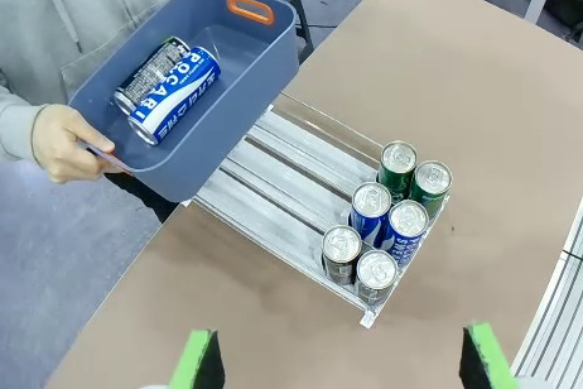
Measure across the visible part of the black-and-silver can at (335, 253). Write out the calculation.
Actual size ≈ 4.7 cm
Edges: (322, 250), (357, 258)
Apparent size = sqrt((357 - 322)^2 + (258 - 250)^2) = 36 px
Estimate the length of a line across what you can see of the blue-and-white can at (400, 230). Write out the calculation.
Actual size ≈ 4.7 cm
Edges: (387, 224), (420, 240)
Apparent size = sqrt((420 - 387)^2 + (240 - 224)^2) = 37 px
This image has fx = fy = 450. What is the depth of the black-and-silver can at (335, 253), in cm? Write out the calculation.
Distance = focal length * actual size / apparent size = 450 * 4.7 / 36 = 58.8 cm
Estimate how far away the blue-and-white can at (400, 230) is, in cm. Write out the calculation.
Distance = focal length * actual size / apparent size = 450 * 4.7 / 37 = 57.2 cm
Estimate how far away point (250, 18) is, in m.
0.604
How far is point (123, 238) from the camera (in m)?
1.654
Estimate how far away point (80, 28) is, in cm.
51.8
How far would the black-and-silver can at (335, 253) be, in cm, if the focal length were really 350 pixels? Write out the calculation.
Distance = focal length * actual size / apparent size = 350 * 4.7 / 36 = 45.7 cm
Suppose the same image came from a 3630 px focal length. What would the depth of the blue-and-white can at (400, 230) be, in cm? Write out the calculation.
Distance = focal length * actual size / apparent size = 3630 * 4.7 / 37 = 461.1 cm
